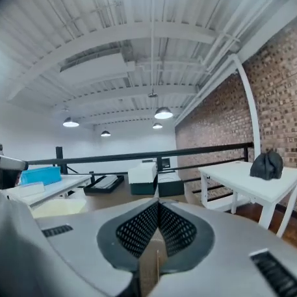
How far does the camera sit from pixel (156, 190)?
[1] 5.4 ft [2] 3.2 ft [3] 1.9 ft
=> 3
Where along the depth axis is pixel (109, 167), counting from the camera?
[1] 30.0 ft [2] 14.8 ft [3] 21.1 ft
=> 2
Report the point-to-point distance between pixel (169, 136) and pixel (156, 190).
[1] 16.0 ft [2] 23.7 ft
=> 1
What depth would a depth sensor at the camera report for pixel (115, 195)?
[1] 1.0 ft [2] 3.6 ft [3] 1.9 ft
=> 3
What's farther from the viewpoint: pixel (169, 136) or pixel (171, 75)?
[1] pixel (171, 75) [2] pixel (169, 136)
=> 2
